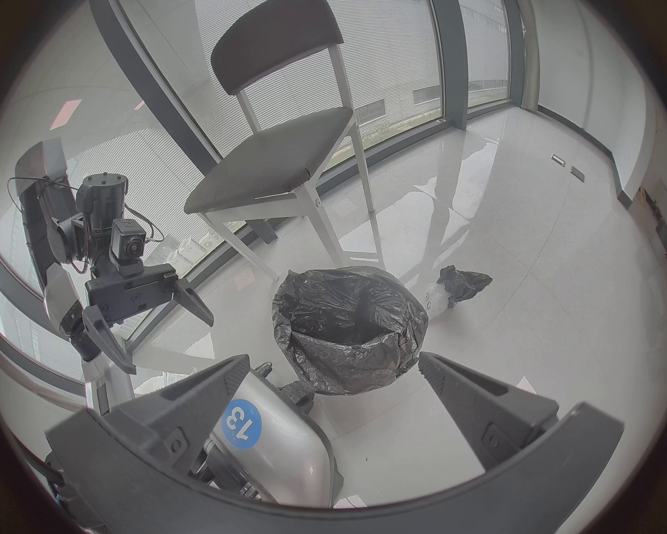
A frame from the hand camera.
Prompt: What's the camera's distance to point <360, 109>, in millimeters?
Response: Point <360, 109> sits about 744 mm away.

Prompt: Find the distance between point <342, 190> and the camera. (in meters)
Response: Depth: 0.888 m.

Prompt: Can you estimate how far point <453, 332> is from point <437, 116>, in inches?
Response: Looks like 55.6 in.

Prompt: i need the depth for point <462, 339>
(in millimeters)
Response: Estimated at 416 mm.

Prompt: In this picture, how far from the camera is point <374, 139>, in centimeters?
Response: 89.9 cm or so.

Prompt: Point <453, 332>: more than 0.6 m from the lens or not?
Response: no

